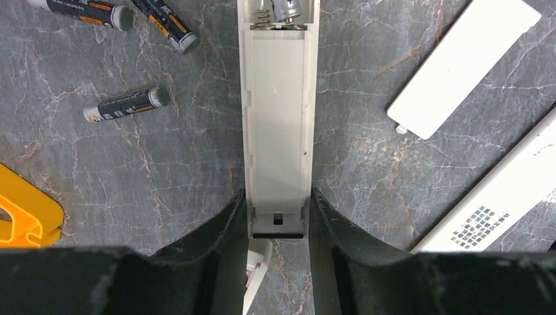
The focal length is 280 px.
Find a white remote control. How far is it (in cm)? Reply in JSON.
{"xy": [278, 118], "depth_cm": 11.2}
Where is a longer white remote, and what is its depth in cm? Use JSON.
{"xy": [498, 203], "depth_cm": 13.6}
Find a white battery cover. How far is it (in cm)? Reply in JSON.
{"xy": [462, 65], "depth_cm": 11.6}
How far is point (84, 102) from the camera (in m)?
0.146
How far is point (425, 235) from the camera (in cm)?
15.4
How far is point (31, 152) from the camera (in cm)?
16.2
